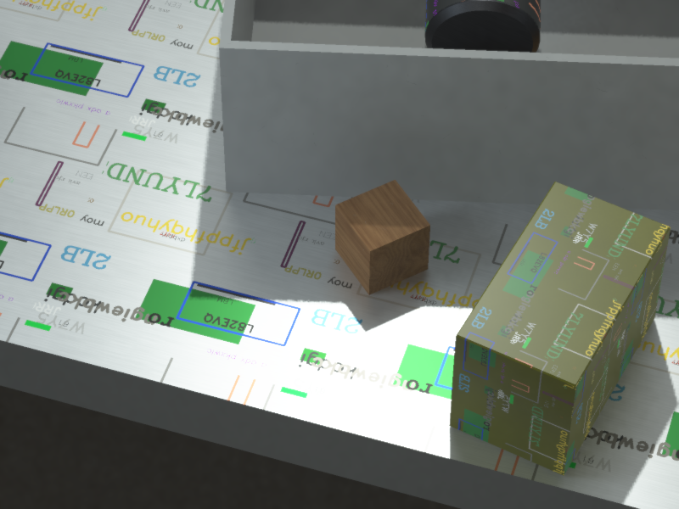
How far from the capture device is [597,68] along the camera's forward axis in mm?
1285

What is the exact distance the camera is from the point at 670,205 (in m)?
1.370

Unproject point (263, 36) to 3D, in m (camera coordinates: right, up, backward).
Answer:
(-0.047, 0.135, -1.458)

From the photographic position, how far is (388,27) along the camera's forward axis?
4.802 ft

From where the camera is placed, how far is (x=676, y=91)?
1296 mm

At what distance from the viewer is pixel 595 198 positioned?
127.0 cm

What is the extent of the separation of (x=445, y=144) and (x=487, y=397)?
0.569 feet

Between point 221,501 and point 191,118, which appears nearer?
point 221,501

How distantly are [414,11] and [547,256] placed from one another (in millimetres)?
282

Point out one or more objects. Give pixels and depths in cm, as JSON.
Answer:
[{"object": "block", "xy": [382, 237], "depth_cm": 130.8}]

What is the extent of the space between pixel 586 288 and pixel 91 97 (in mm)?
362

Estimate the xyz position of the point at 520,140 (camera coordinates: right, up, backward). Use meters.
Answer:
(0.103, 0.065, -1.333)

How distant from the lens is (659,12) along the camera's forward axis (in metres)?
1.474

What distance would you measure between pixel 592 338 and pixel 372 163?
206mm

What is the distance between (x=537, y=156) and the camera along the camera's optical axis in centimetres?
134.3

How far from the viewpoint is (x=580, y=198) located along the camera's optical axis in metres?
1.271

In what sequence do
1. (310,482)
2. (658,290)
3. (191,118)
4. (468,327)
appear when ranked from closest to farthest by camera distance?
(310,482) < (468,327) < (658,290) < (191,118)

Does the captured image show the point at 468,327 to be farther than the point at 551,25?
No
